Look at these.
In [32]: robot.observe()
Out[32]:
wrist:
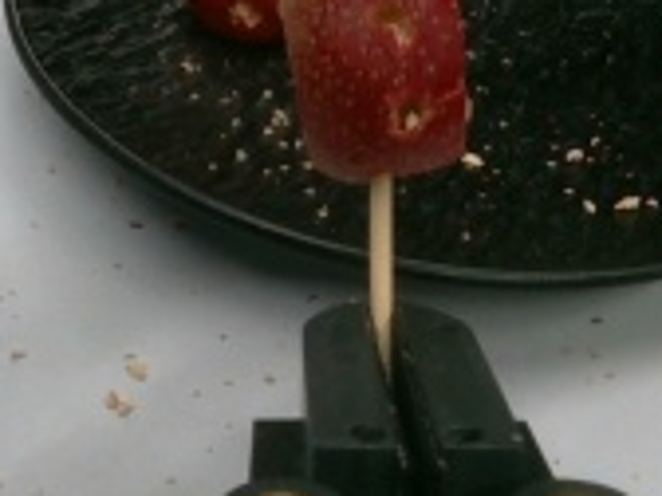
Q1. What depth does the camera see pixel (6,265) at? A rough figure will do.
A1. 7 inches

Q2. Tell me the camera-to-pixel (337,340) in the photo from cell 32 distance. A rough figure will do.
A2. 4 inches

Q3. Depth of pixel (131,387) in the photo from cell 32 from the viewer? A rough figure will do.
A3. 6 inches

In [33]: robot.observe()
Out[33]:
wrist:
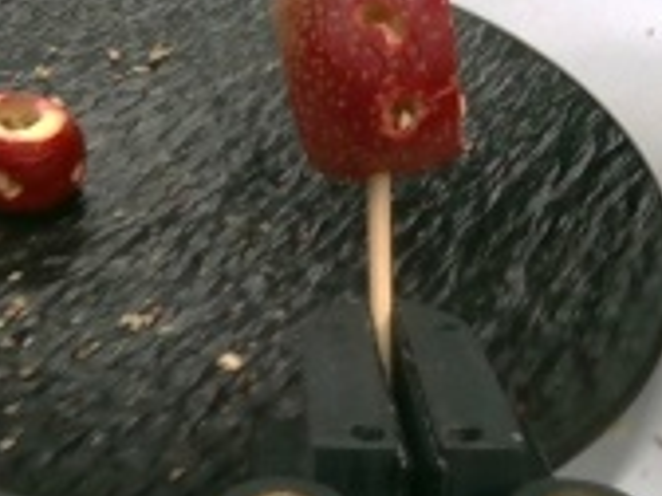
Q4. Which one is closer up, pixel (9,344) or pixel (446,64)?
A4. pixel (446,64)

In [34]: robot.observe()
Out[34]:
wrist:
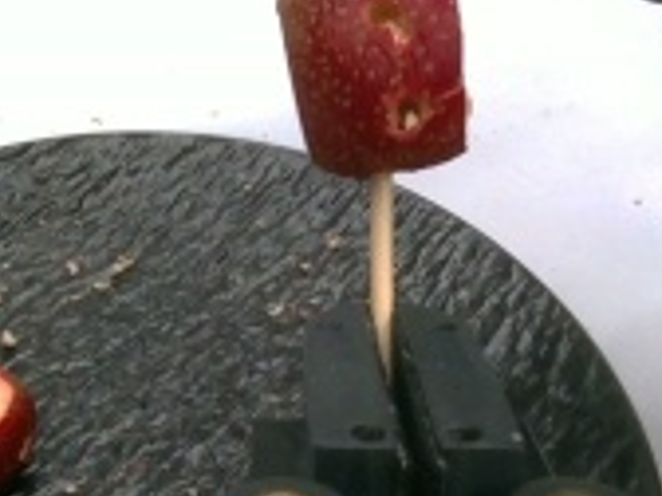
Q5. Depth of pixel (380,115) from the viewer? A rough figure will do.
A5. 4 inches

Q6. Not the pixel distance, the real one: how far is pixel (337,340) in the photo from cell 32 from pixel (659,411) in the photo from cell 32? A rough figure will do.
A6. 4 inches

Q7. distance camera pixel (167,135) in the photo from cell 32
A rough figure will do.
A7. 7 inches

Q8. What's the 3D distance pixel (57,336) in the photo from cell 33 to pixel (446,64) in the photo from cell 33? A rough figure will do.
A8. 4 inches

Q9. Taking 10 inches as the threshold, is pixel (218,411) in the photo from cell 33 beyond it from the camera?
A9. no

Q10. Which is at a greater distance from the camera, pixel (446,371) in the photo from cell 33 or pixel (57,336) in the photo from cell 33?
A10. pixel (57,336) in the photo from cell 33

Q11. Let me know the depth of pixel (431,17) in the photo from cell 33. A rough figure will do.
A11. 4 inches

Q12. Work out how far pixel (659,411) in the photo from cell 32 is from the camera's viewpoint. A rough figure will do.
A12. 6 inches

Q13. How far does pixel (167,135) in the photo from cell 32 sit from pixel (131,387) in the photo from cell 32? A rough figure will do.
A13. 2 inches

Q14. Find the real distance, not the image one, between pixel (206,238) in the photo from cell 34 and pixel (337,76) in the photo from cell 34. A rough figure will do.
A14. 6 inches

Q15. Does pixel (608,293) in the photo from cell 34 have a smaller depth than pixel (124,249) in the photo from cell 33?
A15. no

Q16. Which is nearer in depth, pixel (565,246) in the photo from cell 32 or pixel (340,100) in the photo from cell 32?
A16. pixel (340,100) in the photo from cell 32

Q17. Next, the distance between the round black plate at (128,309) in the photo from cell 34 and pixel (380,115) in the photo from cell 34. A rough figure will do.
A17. 5 inches

